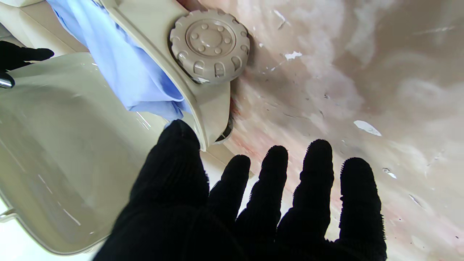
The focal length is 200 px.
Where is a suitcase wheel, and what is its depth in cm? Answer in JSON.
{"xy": [211, 39], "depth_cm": 14.0}
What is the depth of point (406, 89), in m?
0.100
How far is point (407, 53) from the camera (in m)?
0.089
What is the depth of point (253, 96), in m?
0.211
